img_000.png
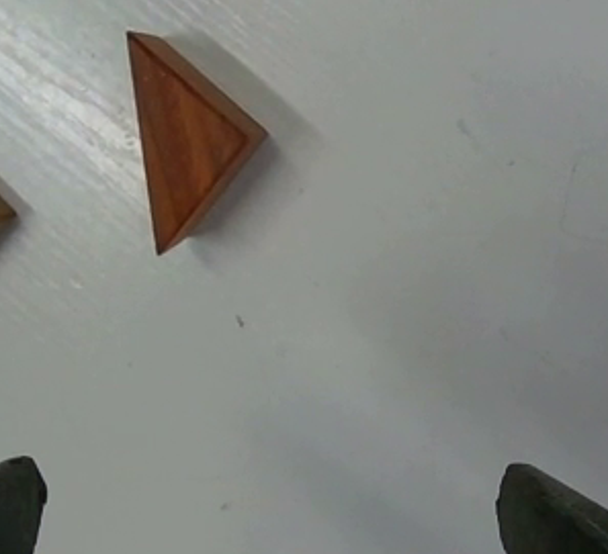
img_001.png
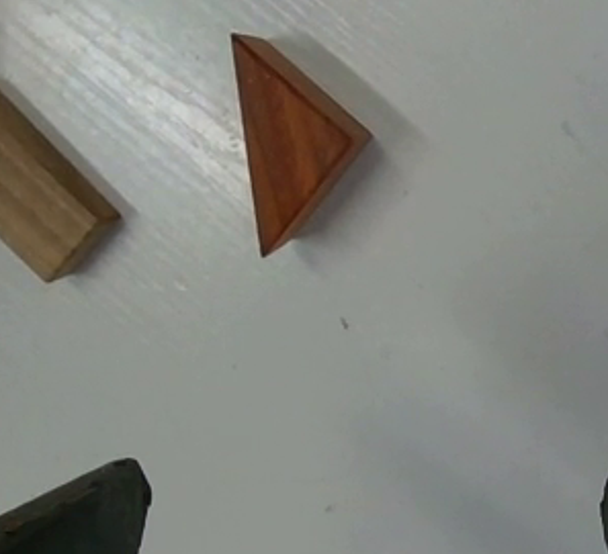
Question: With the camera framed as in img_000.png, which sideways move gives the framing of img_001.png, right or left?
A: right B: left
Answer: B

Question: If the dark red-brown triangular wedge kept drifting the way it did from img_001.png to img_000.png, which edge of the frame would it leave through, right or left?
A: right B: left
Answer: B

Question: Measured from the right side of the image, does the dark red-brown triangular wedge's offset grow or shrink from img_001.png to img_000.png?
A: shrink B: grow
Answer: B

